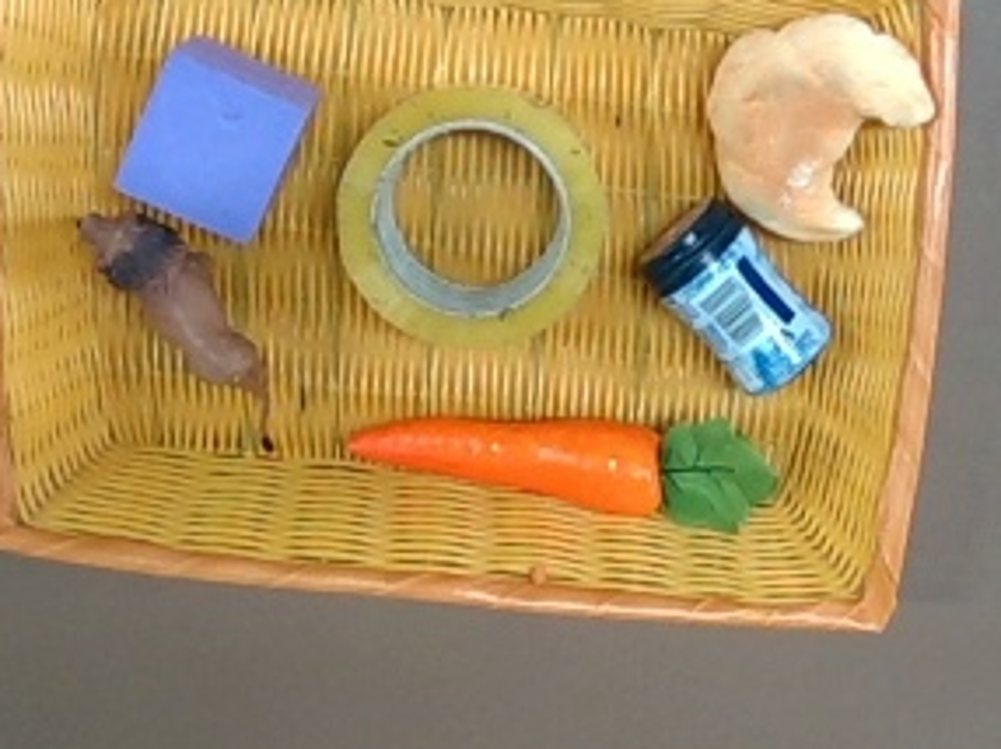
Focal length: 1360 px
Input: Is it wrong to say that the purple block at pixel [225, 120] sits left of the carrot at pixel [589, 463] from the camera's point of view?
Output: no
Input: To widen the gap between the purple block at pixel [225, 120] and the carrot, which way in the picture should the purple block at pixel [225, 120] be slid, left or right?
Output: left
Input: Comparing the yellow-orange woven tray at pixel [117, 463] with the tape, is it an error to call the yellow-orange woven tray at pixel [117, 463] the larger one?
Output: no
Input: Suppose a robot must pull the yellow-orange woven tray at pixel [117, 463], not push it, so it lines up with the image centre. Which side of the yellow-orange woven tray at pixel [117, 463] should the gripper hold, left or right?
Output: right
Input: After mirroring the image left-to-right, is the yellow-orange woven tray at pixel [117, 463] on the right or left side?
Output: right
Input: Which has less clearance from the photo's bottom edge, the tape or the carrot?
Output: the carrot
